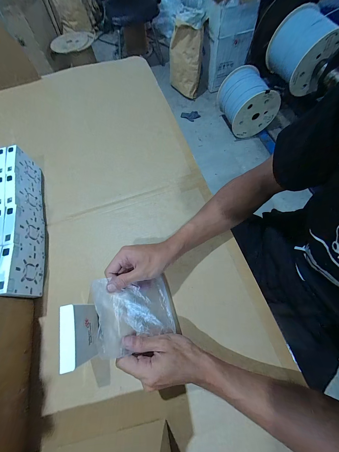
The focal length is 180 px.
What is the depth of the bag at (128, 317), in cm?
30.5
